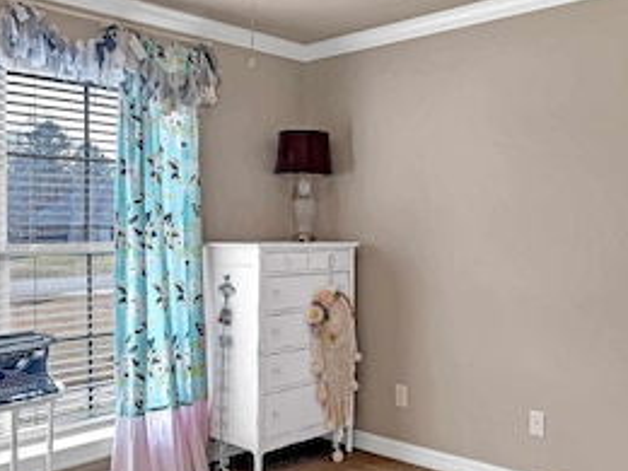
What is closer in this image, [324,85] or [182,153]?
[182,153]

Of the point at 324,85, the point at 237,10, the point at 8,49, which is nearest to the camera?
the point at 8,49

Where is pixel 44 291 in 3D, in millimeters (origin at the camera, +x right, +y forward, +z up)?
(-1223, 3514, -251)

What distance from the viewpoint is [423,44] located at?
13.1ft

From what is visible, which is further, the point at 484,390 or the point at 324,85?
the point at 324,85

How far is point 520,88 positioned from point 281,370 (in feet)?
5.97

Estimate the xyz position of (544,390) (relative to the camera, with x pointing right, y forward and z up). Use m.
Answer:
(1.09, 3.56, -0.73)

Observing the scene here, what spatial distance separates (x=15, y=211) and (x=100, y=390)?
95cm

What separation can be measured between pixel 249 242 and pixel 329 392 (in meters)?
0.90

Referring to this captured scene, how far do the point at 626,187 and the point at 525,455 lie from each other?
4.47 feet

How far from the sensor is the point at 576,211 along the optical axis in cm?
343

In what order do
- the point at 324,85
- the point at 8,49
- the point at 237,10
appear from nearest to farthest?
the point at 8,49 < the point at 237,10 < the point at 324,85

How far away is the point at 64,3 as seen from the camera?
3.44 metres

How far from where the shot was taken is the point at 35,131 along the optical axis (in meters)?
3.47

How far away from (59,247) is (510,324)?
2168mm

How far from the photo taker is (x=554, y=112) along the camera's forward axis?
3497 mm

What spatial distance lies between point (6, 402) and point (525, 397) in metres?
2.30

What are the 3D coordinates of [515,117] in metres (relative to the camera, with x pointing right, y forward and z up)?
(0.98, 3.64, 0.57)

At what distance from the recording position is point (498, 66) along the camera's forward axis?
3694mm

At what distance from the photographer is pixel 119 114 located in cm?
364

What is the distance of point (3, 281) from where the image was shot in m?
3.39

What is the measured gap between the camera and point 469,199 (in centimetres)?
384
